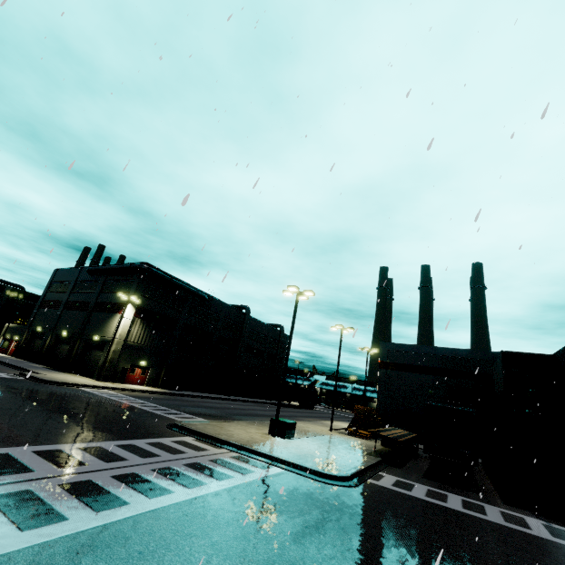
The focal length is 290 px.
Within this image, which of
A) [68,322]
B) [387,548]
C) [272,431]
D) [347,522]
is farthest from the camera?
[68,322]

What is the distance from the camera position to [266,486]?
10.2m

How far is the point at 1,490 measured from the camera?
263 inches

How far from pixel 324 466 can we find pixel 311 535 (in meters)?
6.63

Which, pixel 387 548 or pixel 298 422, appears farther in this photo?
pixel 298 422

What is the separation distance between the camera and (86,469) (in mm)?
8783

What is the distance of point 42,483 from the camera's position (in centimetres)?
737

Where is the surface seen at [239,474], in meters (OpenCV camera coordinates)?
(-1.58, 7.17, 10.89)

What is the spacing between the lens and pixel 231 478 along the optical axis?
10.3 meters

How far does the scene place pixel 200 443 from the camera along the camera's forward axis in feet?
47.4

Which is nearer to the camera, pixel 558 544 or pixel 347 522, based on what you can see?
pixel 347 522

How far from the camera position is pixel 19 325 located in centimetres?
4898

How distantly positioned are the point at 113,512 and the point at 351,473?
32.2ft

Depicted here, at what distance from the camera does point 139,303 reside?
37.4 metres

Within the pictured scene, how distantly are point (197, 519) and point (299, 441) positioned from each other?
1324 cm

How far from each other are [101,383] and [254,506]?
29367 millimetres

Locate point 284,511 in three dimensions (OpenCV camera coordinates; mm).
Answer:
(83, 6583, 8368)

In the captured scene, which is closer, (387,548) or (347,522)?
(387,548)

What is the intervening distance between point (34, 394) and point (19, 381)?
22.9 feet

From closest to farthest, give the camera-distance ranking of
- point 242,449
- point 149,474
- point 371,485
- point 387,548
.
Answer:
1. point 387,548
2. point 149,474
3. point 371,485
4. point 242,449

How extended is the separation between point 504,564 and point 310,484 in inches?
237

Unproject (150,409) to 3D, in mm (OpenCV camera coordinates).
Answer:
(-9926, 9610, 22155)

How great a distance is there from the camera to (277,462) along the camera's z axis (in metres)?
13.3
